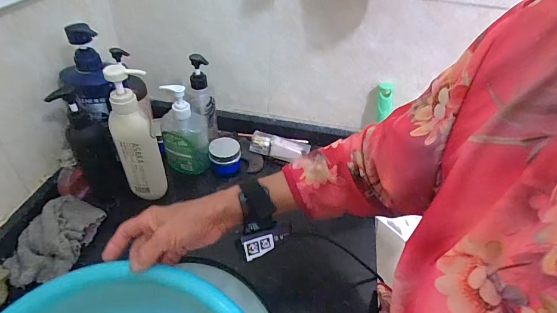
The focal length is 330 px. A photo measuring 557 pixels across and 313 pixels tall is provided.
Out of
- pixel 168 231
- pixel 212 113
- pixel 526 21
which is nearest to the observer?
pixel 526 21

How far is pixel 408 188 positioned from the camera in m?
0.327

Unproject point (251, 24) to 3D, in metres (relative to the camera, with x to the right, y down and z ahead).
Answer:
(-0.049, -0.242, 0.610)

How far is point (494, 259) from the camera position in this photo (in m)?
0.202

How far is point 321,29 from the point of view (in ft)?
1.898

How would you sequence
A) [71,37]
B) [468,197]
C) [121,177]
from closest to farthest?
[468,197]
[71,37]
[121,177]

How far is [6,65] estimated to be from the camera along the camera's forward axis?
1.479 ft

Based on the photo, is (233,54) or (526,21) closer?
(526,21)

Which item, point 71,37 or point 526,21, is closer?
point 526,21

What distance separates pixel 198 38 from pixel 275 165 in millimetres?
284

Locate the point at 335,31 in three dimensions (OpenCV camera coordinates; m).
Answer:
(0.099, -0.219, 0.579)

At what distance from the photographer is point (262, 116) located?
716 mm

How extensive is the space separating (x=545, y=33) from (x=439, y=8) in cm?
36.8

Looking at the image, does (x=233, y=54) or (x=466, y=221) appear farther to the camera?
(x=233, y=54)

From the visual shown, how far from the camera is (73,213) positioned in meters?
0.530

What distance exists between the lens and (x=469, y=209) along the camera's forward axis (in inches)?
9.49

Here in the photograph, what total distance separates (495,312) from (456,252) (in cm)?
4.8

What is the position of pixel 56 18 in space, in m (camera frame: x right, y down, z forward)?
(-0.338, -0.211, 0.505)

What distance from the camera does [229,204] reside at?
0.391 metres

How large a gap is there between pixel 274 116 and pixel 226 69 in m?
0.137

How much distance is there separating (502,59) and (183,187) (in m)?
0.541

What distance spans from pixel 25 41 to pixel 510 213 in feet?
1.957

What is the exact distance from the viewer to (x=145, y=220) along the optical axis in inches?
15.49
